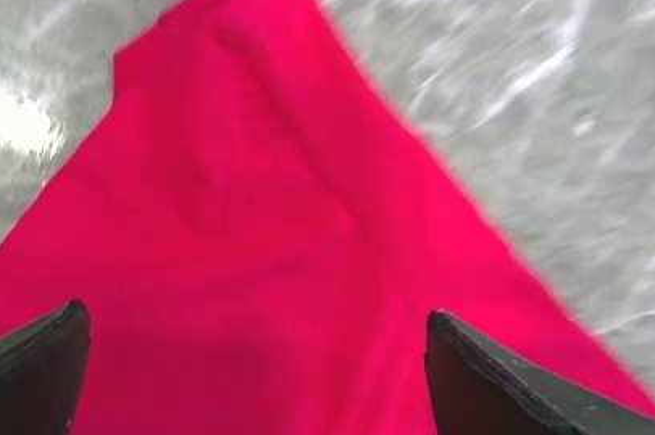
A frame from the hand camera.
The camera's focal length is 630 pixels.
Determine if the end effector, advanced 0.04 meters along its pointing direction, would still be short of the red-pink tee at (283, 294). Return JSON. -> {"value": true}
